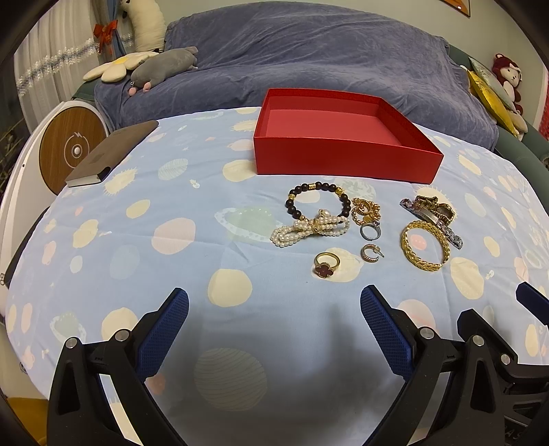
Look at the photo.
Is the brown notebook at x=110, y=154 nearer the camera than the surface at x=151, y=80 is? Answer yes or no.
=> yes
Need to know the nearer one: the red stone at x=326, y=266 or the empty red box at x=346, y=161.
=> Looking at the red stone at x=326, y=266 and the empty red box at x=346, y=161, the camera sits closer to the red stone.
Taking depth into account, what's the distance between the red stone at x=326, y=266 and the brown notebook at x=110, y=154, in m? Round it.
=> distance from the red stone at x=326, y=266 to the brown notebook at x=110, y=154 is roughly 0.43 meters
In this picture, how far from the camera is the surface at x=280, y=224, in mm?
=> The surface at x=280, y=224 is at a depth of 196 millimeters.
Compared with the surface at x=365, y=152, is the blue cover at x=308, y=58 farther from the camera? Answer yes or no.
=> yes
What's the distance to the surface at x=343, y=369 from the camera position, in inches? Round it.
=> In camera coordinates, the surface at x=343, y=369 has a depth of 5 inches.
